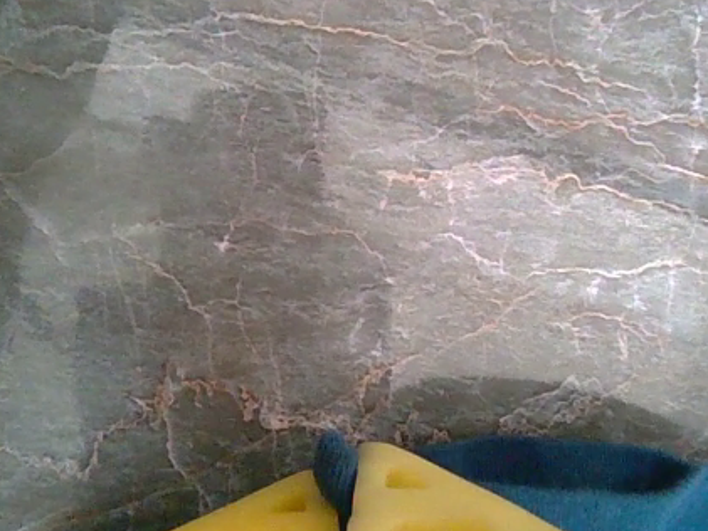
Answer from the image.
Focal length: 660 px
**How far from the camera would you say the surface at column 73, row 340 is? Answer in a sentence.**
From the lens, the surface at column 73, row 340 is about 0.106 m away.

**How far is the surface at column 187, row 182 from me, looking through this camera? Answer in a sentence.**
Seen from the camera, the surface at column 187, row 182 lies at a depth of 0.106 m.

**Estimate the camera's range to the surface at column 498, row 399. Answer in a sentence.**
The scene depth at the surface at column 498, row 399 is 0.121 m.

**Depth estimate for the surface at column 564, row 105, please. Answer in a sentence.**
The surface at column 564, row 105 lies at roughly 0.115 m from the camera.

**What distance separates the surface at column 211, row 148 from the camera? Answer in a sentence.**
The estimated depth of the surface at column 211, row 148 from the camera is 0.105 m.

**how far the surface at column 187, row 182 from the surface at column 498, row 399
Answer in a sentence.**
A straight line from the surface at column 187, row 182 to the surface at column 498, row 399 would be 0.067 m long.

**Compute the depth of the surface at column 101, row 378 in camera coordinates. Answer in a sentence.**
The surface at column 101, row 378 lies at roughly 0.108 m from the camera.

